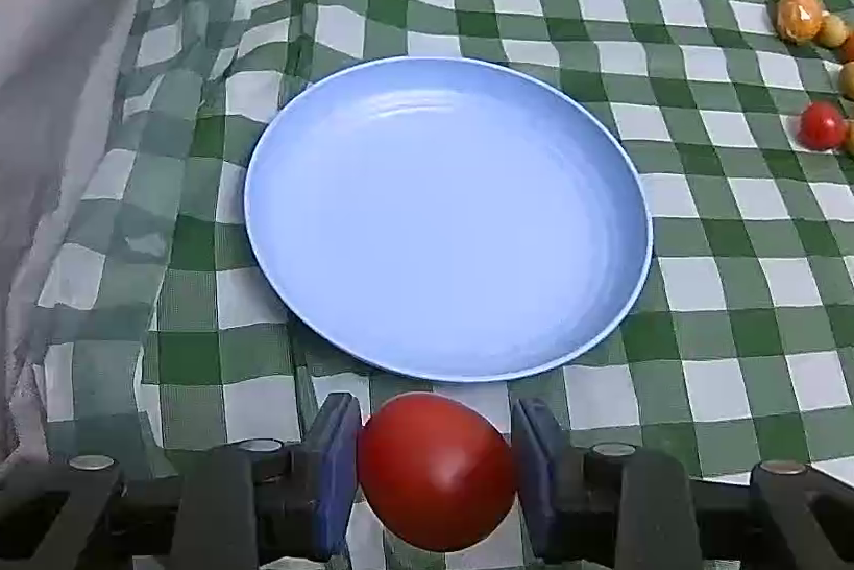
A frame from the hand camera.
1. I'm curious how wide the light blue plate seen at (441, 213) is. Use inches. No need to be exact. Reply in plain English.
The width across the light blue plate seen at (441, 213) works out to 8 inches.
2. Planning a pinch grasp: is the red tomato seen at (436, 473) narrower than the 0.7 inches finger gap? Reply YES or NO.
NO.
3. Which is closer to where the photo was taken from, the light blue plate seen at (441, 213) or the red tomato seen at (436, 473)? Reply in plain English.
Of the light blue plate seen at (441, 213) and the red tomato seen at (436, 473), the lower depth value goes to the red tomato.
